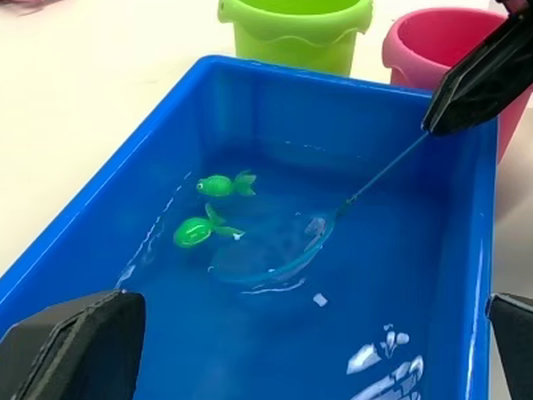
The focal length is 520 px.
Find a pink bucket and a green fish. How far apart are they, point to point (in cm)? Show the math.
Pink bucket: at (427, 40), depth ≈ 36.1 cm
Green fish: at (216, 186), depth ≈ 33.0 cm
Offset across the image ≈ 17.7 cm
Depth offset = 36.1 − 33.0 = 3.1 cm
Total distance = √(offset across the image² + depth offset²) = √(17.7² + 3.1²) = 18.0 cm
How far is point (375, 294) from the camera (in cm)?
27.8
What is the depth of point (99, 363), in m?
0.072
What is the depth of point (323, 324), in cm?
26.3
